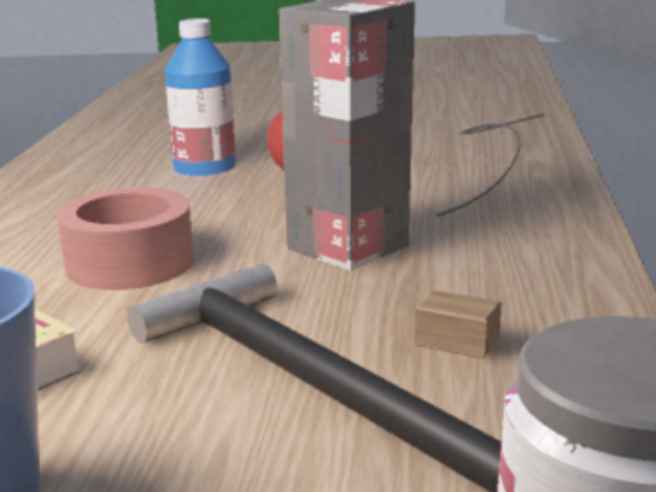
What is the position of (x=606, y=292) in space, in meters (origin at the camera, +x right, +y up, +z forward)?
(0.195, -0.034, 0.702)

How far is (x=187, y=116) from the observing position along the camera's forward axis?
96.6 cm

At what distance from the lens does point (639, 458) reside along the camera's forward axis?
319mm

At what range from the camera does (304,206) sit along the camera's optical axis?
761 mm

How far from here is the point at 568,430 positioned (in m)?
0.329

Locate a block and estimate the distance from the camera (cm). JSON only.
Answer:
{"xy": [458, 323], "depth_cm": 60.8}

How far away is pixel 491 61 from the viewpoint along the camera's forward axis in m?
1.474

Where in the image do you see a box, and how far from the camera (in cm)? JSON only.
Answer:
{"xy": [347, 126], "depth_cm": 70.5}

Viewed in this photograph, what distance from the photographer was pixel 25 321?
42.2 cm

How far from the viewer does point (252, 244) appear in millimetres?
804

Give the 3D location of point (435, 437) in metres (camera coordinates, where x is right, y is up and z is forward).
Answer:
(0.055, -0.098, 0.491)

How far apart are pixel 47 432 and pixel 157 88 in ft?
3.037

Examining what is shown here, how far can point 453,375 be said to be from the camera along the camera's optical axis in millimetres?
592
